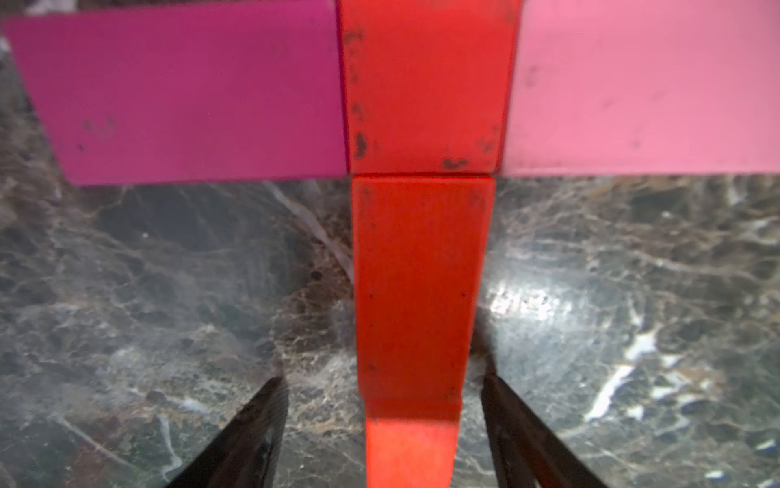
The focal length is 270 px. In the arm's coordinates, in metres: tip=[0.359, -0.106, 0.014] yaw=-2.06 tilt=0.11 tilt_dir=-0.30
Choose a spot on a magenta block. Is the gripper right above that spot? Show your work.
Magenta block: at (182, 93)
Spot straight below the gripper: (383, 391)
Error right in the picture ≈ -0.037 m
Error up in the picture ≈ 0.087 m
Picture right, in the arm's axes = (cos(yaw), sin(yaw)) = (cos(-2.06), sin(-2.06)) = (-0.470, -0.883)
Picture up, in the arm's axes = (-sin(yaw), cos(yaw)) = (0.883, -0.470)
Move = error right × picture right + error up × picture up = -0.037 × (-0.470, -0.883) + 0.087 × (0.883, -0.470) = (0.094, -0.008) m
Goal = tip + move = (0.359, -0.106) + (0.094, -0.008) = (0.453, -0.114) m
Length of the move = √(0.094² + (-0.008)²) = 0.094 m
Lined up (within 0.02 m)? 0.094 ≥ 0.02, so no
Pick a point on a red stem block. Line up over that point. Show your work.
Red stem block: at (417, 287)
Spot straight below the gripper: (383, 391)
Error right in the picture ≈ 0.008 m
Error up in the picture ≈ 0.049 m
Picture right, in the arm's axes = (cos(yaw), sin(yaw)) = (cos(-2.06), sin(-2.06)) = (-0.470, -0.883)
Picture up, in the arm's axes = (-sin(yaw), cos(yaw)) = (0.883, -0.470)
Move = error right × picture right + error up × picture up = 0.008 × (-0.470, -0.883) + 0.049 × (0.883, -0.470) = (0.040, -0.030) m
Goal = tip + move = (0.359, -0.106) + (0.040, -0.030) = (0.399, -0.136) m
Length of the move = √(0.040² + (-0.030)²) = 0.050 m
Lined up before moving (within 0.02 m)? 0.050 ≥ 0.02, so no
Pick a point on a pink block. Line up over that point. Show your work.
Pink block: at (641, 93)
Spot straight below the gripper: (383, 391)
Error right in the picture ≈ 0.046 m
Error up in the picture ≈ 0.087 m
Picture right, in the arm's axes = (cos(yaw), sin(yaw)) = (cos(-2.06), sin(-2.06)) = (-0.470, -0.883)
Picture up, in the arm's axes = (-sin(yaw), cos(yaw)) = (0.883, -0.470)
Move = error right × picture right + error up × picture up = 0.046 × (-0.470, -0.883) + 0.087 × (0.883, -0.470) = (0.055, -0.082) m
Goal = tip + move = (0.359, -0.106) + (0.055, -0.082) = (0.414, -0.188) m
Length of the move = √(0.055² + (-0.082)²) = 0.099 m
Lined up before moving (within 0.02 m)? 0.099 ≥ 0.02, so no
